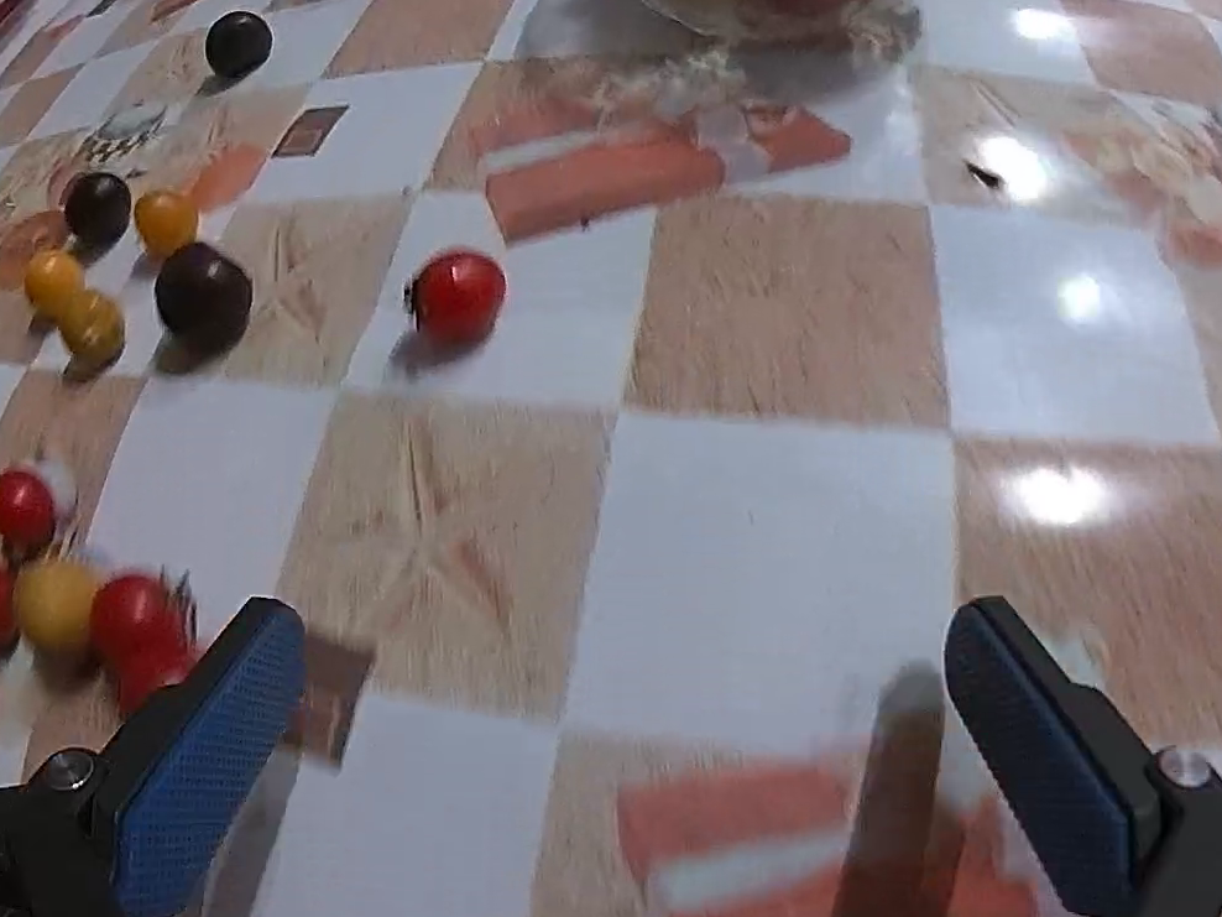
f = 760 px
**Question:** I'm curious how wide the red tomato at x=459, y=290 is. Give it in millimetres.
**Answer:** I'd put it at 20 millimetres.

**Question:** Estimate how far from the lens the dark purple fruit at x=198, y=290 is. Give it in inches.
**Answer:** 6.5 inches, roughly.

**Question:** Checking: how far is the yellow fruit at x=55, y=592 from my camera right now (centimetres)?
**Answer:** Estimated at 12.4 centimetres.

